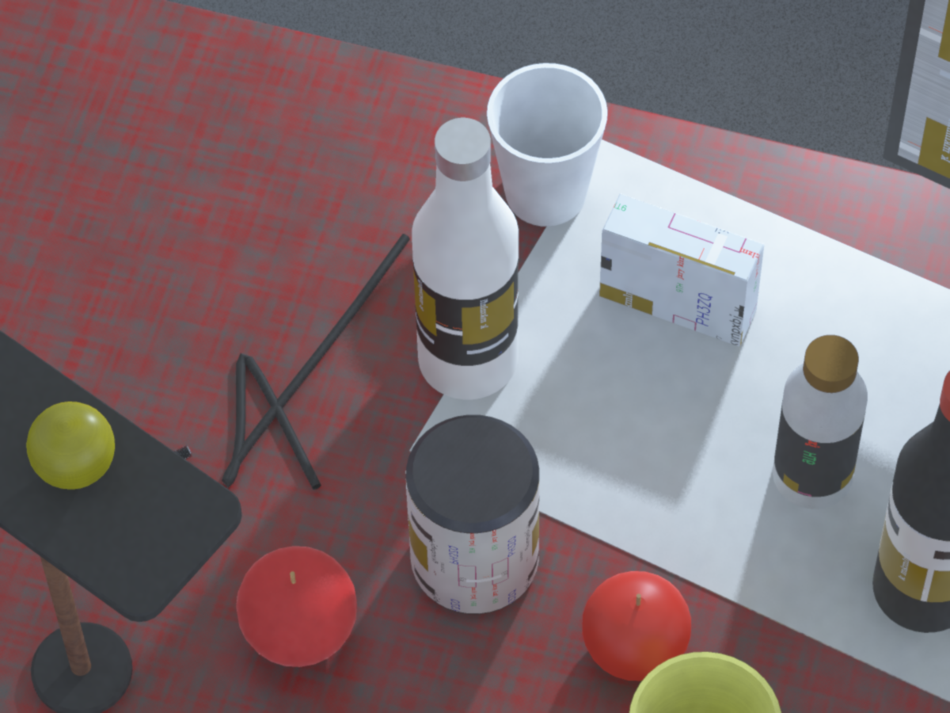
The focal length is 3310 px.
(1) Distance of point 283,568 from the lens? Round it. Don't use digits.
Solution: One hundred eighty-five centimetres.
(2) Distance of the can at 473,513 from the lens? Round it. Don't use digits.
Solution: One hundred eighty-one centimetres.
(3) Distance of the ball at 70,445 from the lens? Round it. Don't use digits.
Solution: One hundred sixty centimetres.
